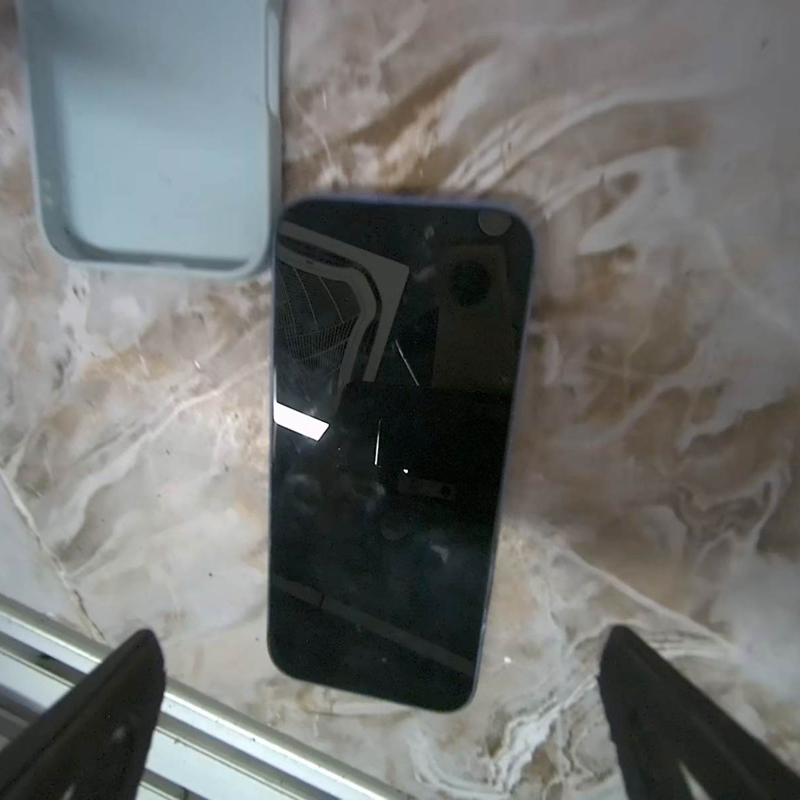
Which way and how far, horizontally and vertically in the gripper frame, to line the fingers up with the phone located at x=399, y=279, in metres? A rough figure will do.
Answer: Right 0.01 m, then up 0.06 m.
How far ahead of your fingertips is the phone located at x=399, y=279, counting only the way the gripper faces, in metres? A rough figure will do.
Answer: 0.06 m.
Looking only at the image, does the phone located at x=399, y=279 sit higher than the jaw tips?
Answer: Yes.
